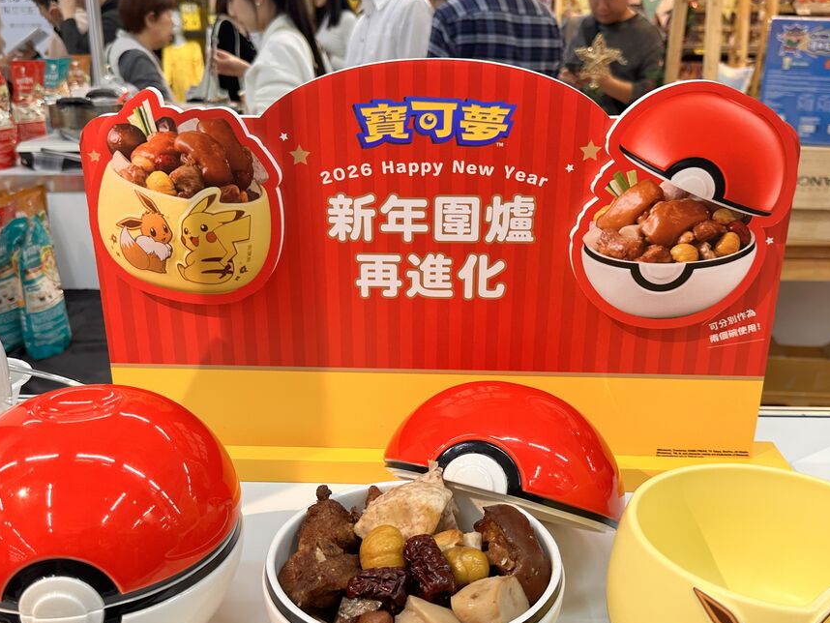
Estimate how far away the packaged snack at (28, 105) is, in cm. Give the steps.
Edge pixels: (26, 59), (29, 140)
Physical size: about 24.9 cm
Size in pixels = sqrt((29 - 26)^2 + (140 - 59)^2) = 81 px
Focal length: about 860 px
Distance from the camera = focal length * physical size / size in pixels = 860 * 24.9 / 81 = 264.4 cm
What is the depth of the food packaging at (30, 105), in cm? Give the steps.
Edge pixels: (26, 59), (30, 140)
Physical size: about 24.8 cm
Size in pixels = sqrt((30 - 26)^2 + (140 - 59)^2) = 81 px
Distance from the camera = focal length * physical size / size in pixels = 860 * 24.8 / 81 = 263.3 cm
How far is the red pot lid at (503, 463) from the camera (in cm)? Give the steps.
Edge pixels: (389, 439), (623, 502)
Physical size: about 20.3 cm
Size in pixels = sqrt((623 - 389)^2 + (502 - 439)^2) = 242 px
Distance from the camera = focal length * physical size / size in pixels = 860 * 20.3 / 242 = 72.1 cm
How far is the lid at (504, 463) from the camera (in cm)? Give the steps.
Edge pixels: (390, 437), (623, 500)
Physical size: about 20.2 cm
Size in pixels = sqrt((623 - 390)^2 + (500 - 437)^2) = 241 px
Distance from the camera = focal length * physical size / size in pixels = 860 * 20.2 / 241 = 72.1 cm
